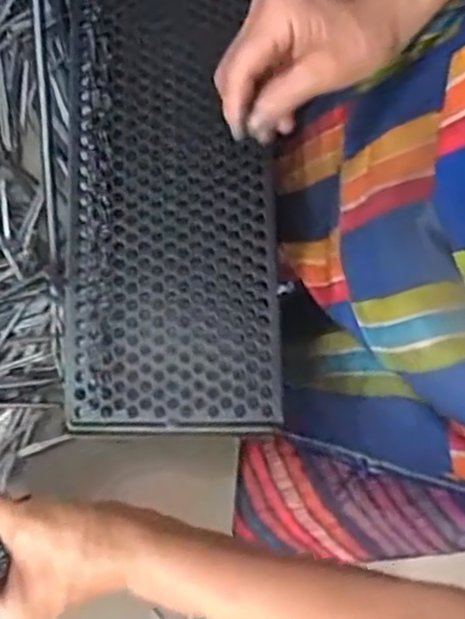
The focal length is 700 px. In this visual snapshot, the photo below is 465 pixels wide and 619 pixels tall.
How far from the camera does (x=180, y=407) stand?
0.470 m

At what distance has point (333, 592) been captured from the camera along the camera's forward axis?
382mm

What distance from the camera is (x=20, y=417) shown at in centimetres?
51.0

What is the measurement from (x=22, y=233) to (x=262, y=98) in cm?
21.5

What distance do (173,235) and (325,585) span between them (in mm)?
234

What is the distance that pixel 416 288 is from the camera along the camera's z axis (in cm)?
42.8

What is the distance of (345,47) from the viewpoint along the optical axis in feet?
1.320

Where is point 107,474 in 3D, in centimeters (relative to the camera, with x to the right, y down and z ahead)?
(-9.6, 12.3, 52.7)

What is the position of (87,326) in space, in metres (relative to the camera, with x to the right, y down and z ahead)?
(-0.099, 0.011, 0.469)

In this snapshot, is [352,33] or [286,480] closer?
[352,33]

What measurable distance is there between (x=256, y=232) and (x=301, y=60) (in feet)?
0.408

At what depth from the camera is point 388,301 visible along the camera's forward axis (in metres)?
0.453

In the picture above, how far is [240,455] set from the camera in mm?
552

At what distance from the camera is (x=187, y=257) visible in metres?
0.480

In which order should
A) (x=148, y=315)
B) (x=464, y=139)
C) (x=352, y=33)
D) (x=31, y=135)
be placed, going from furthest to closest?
(x=31, y=135) → (x=148, y=315) → (x=352, y=33) → (x=464, y=139)

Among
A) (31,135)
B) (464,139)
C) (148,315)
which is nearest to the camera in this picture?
(464,139)

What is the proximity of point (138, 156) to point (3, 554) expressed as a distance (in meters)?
0.270

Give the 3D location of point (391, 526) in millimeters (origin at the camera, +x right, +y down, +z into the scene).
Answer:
(109, 153, 535)

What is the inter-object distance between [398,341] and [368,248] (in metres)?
0.062

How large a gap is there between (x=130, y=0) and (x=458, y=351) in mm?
327

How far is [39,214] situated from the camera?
52.4cm

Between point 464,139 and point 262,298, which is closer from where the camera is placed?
point 464,139
